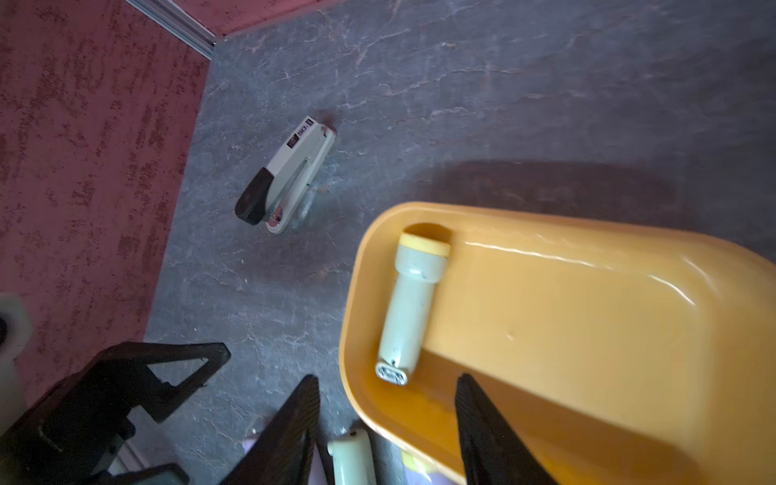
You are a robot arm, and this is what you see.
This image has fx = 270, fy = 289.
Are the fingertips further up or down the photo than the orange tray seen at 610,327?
In the photo, the fingertips appear further down.
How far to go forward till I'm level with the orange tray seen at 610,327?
8.5 cm ahead.
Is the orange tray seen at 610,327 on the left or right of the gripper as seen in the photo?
Going by the photo, right.
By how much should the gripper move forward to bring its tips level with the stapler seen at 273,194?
Approx. 25.9 cm.
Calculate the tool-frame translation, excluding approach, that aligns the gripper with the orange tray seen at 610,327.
Move the gripper 16.1 cm to the right and 5.2 cm down.
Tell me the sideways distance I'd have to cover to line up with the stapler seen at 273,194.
About 13.8 cm to the left.
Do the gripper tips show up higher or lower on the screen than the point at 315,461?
In the image, the gripper tips appear higher than the point at 315,461.
